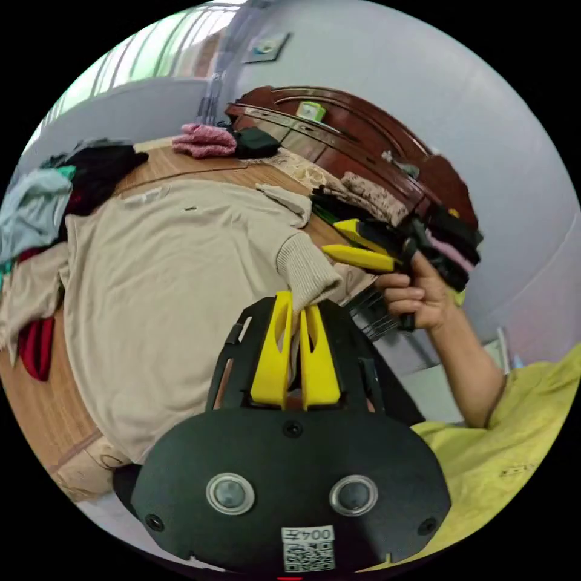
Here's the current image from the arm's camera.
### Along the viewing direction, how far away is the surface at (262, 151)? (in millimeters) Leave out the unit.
971

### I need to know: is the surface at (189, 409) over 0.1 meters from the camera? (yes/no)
Yes

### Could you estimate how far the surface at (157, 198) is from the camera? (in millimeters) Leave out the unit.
487

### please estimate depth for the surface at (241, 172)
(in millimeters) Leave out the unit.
819

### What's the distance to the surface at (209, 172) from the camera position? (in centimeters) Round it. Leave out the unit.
71

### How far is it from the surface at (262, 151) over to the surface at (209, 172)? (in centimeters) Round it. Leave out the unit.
51

